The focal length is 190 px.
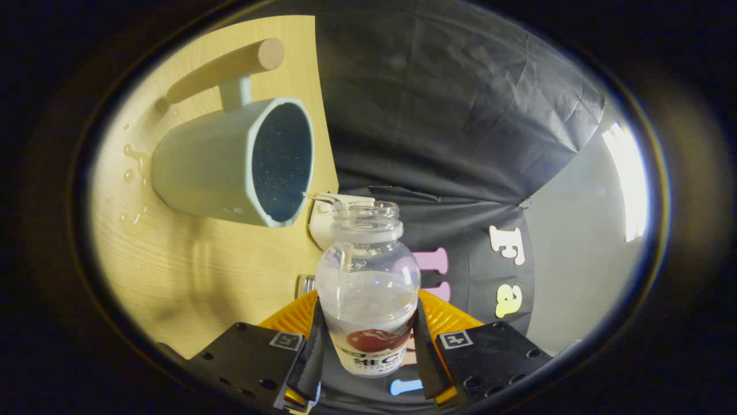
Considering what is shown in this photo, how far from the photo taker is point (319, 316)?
0.098 m

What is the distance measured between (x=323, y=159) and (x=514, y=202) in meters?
1.403

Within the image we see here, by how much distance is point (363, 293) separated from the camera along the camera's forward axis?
0.091 metres

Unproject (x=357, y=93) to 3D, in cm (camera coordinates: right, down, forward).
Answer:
(-6.2, -56.3, 60.8)

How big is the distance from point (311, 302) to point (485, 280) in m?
1.084

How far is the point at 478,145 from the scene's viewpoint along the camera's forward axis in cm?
78.0

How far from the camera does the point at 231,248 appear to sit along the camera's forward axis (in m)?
0.209

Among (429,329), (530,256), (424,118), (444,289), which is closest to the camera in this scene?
(429,329)

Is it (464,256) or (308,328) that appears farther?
(464,256)

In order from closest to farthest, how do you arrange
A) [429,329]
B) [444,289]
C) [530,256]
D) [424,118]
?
[429,329]
[424,118]
[444,289]
[530,256]

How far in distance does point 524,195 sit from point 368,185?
3.852ft

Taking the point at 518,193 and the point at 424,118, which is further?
the point at 518,193

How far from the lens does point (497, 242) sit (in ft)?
3.360

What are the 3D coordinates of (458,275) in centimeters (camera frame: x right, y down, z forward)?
(45.8, 36.7, 88.8)

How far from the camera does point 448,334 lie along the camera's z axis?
68 millimetres

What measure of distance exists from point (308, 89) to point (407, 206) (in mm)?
894

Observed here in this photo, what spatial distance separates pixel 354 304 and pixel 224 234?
0.218 meters

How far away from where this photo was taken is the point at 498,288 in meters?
0.849

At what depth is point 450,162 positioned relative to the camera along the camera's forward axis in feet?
2.987

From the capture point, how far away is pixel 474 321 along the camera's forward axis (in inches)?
3.16

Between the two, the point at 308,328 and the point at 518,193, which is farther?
the point at 518,193

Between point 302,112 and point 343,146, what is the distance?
0.854 m

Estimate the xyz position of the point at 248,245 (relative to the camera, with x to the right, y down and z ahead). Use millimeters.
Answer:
(-198, 56, 251)
